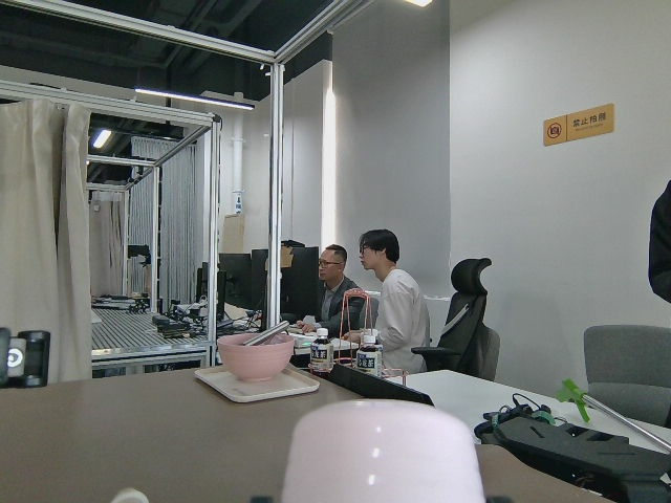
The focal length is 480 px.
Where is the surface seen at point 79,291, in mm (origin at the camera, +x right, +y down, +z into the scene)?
(-869, 141, 1634)

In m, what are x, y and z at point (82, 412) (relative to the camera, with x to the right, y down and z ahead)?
(-0.494, 0.315, 0.939)

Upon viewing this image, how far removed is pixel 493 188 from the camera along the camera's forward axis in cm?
314.3

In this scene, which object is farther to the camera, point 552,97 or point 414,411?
point 552,97

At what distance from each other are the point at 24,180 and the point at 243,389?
3.681 feet

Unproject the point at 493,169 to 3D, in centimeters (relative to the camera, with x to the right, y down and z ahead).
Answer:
(101.5, -52.4, 314.7)

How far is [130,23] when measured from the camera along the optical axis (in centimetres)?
126.0

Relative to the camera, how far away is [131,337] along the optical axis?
201.1 centimetres

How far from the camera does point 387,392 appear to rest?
101.3 centimetres

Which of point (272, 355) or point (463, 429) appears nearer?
point (463, 429)

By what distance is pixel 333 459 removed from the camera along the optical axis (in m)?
0.123

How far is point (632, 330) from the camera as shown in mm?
2087

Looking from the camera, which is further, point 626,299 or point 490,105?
point 490,105

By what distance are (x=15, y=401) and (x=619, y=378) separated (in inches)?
86.16

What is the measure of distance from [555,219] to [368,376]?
6.926 feet

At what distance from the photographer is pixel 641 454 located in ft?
2.328

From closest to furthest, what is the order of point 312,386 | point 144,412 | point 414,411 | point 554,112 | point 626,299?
point 414,411 < point 144,412 < point 312,386 < point 626,299 < point 554,112

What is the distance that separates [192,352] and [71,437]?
1071 mm

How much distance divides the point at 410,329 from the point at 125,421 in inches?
72.22

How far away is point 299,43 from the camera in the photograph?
1.350m

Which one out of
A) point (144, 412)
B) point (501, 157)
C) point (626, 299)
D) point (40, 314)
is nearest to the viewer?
point (144, 412)

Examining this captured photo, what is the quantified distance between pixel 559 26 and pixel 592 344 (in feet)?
5.953

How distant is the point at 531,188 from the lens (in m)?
2.904
